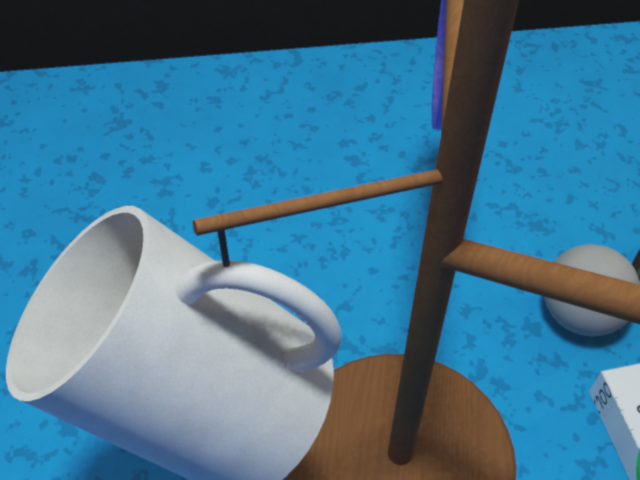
nearest to cam (the mug at <176, 352>|pixel <133, 71>):
mug at <176, 352>
pixel <261, 325> z distance from camera (m):
0.308
spatial distance the mug at <176, 352> to pixel <514, 210> (m):
0.404
closest to lens, pixel <247, 416> or pixel <584, 62>:
pixel <247, 416>
viewer distance to pixel <514, 210> (m):
0.620
depth to pixel <419, 358> (m):
0.375
pixel <261, 215> distance from lens (m):
0.252
real distance pixel <247, 416> to pixel <419, 358> (m):
0.107
